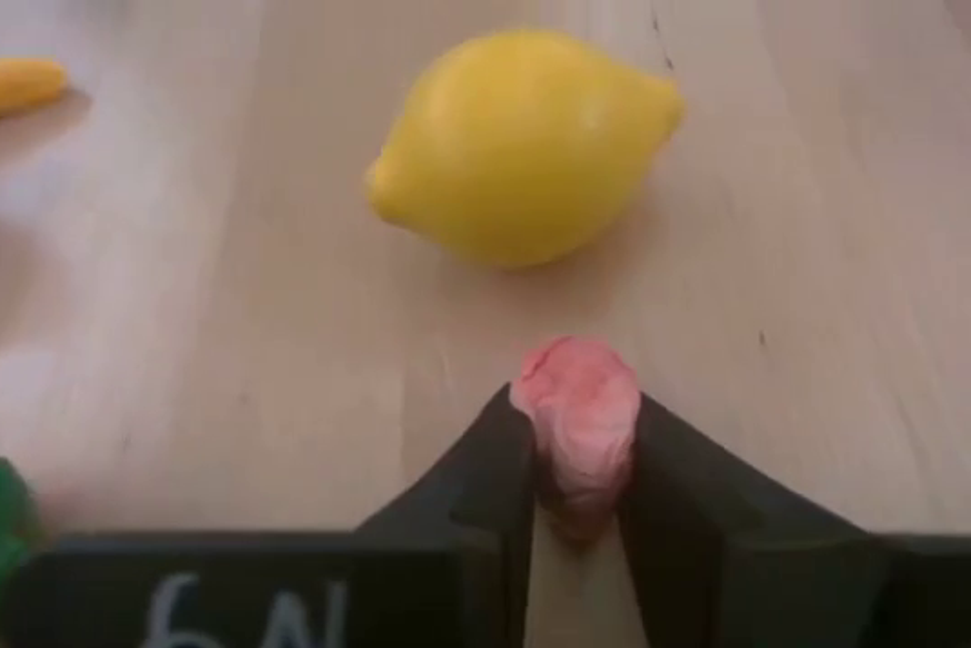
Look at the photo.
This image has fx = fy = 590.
Q: Tell me the distance from the viewpoint to the lemon.
[A] 2 centimetres
[B] 1 centimetre
[C] 10 centimetres
[D] 5 centimetres
A: C
Q: Teleop here, how wide is the lemon so I can set the jaws?
[A] 5 centimetres
[B] 3 centimetres
A: A
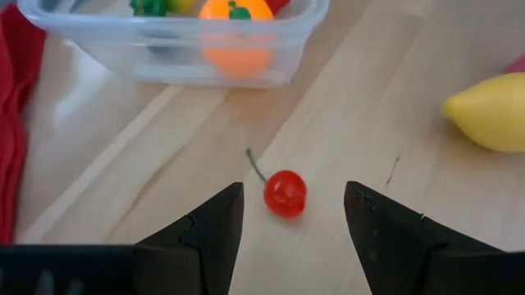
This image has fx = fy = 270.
Q: Tell me the distance from the viewpoint to the small red cherry.
[A] 9 centimetres
[B] 6 centimetres
[C] 14 centimetres
A: C
Q: Teleop here, how wide is the small red cherry so I can set the jaws?
[A] 1 centimetre
[B] 4 centimetres
[C] 8 centimetres
[D] 2 centimetres
A: D
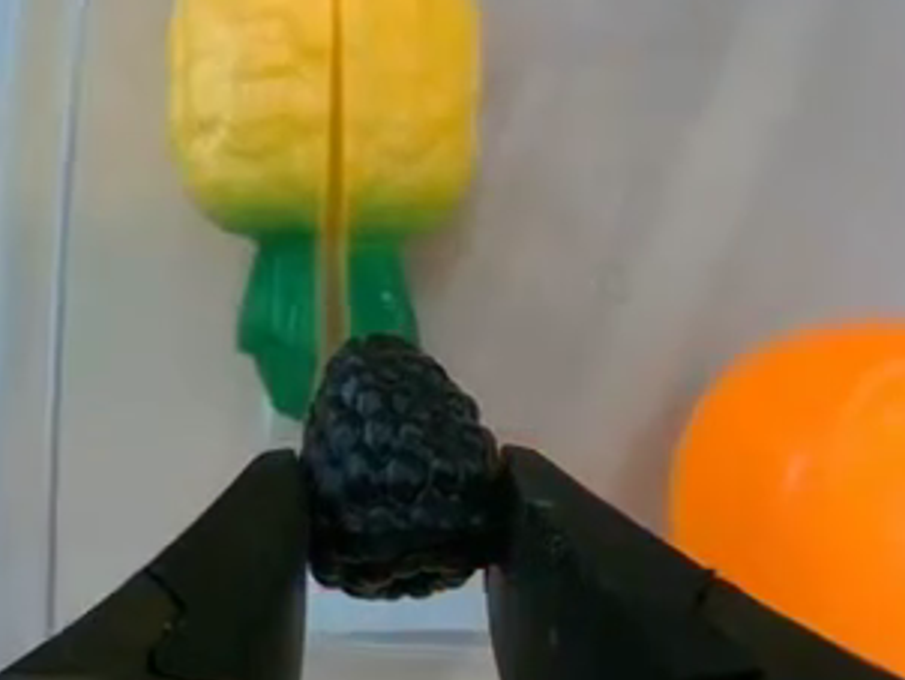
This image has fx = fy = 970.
Q: Tell me the distance from the viewpoint to the container.
[A] 27 centimetres
[B] 18 centimetres
A: B
Q: Teleop here, how wide is the dark berry so I can set the jaws? (in cm) A rough figure will do.
A: 2 centimetres
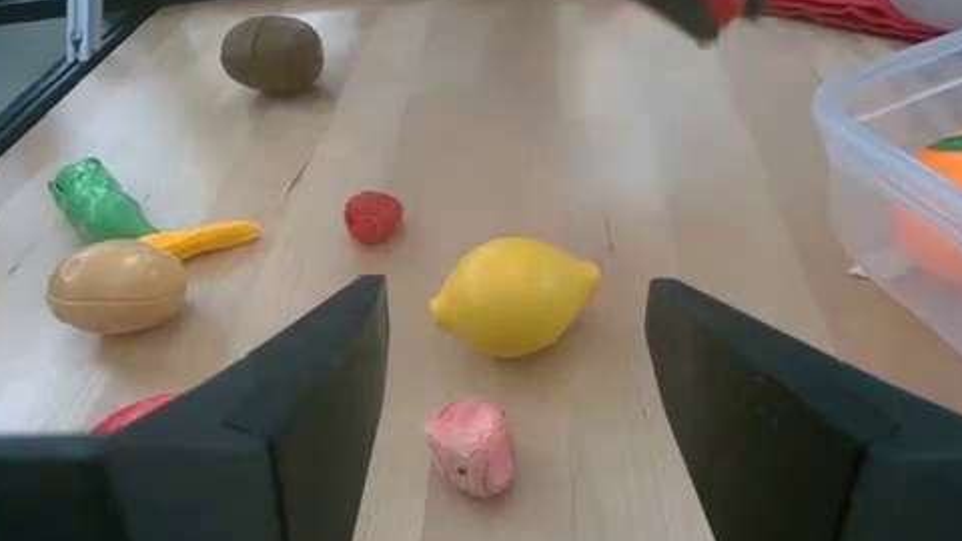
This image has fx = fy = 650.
Q: Tell me the distance from the viewpoint to the kiwi.
[A] 41 centimetres
[B] 23 centimetres
A: A
Q: Teleop here, how wide is the kiwi so I can set the jaws?
[A] 3 centimetres
[B] 12 centimetres
[C] 7 centimetres
[D] 2 centimetres
A: C
